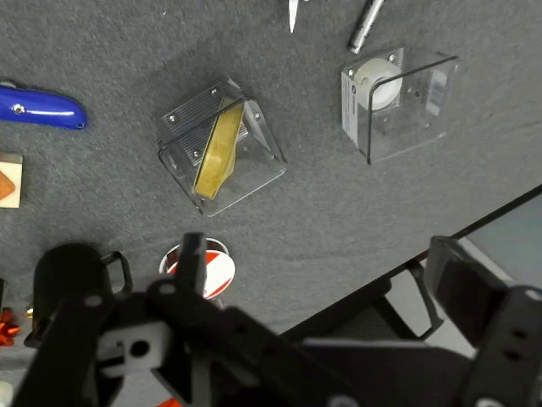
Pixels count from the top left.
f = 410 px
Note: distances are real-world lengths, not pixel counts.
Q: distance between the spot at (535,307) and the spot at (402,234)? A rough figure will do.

about 651 millimeters

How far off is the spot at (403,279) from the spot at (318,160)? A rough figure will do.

about 1037 millimeters

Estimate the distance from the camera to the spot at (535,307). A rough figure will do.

about 113 millimeters

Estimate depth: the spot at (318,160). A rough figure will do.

about 554 millimeters

